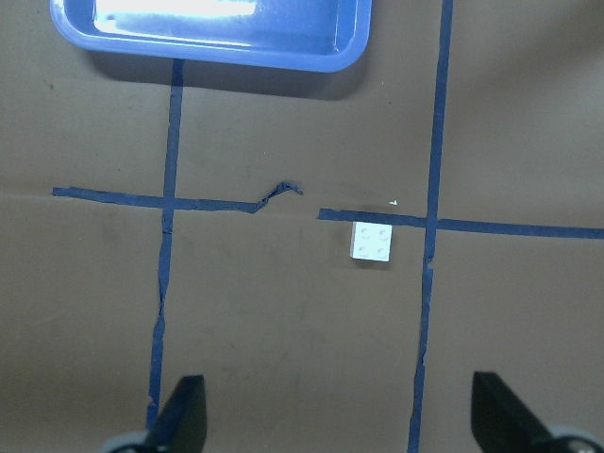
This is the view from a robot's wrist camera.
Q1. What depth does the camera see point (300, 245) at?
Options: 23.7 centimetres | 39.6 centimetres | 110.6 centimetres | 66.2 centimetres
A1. 39.6 centimetres

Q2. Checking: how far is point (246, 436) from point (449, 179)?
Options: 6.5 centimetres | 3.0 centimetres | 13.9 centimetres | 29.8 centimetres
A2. 29.8 centimetres

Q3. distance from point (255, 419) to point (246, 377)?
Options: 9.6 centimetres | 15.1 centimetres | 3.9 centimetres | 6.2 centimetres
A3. 3.9 centimetres

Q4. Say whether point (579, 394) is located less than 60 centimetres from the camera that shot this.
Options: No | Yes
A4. Yes

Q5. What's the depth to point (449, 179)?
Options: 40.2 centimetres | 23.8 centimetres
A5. 40.2 centimetres

